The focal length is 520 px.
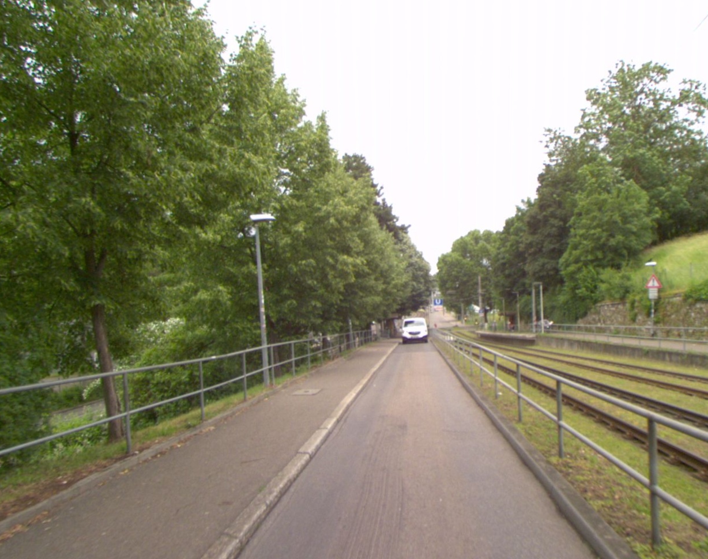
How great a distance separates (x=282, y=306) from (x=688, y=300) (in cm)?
1913

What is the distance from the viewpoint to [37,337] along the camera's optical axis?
652 cm

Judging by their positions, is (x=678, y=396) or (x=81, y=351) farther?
(x=678, y=396)

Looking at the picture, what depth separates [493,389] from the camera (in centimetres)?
994

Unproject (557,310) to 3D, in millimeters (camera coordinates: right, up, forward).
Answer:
(18530, -2810, 45211)

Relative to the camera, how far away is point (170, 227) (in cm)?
854

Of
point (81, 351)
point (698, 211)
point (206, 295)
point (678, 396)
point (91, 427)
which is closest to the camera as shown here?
point (81, 351)

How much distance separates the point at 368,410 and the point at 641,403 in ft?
19.3

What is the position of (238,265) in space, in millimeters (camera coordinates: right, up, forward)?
(-3563, 391, 17579)

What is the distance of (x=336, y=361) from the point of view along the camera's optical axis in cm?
2062

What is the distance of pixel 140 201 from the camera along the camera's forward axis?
6.42 m

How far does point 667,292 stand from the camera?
2498 centimetres

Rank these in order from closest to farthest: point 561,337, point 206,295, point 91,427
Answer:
1. point 206,295
2. point 91,427
3. point 561,337

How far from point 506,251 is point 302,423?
5850cm

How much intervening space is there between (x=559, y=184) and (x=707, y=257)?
2334 cm

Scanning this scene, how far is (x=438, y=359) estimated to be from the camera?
18312 mm

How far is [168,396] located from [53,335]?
971cm

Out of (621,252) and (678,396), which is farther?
(621,252)

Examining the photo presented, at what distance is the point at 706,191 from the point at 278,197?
4355cm

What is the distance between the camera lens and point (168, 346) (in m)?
17.8

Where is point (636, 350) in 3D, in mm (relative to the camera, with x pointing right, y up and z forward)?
(12531, -3119, 21599)

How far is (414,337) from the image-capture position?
3543 cm

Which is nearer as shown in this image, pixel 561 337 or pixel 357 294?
pixel 357 294
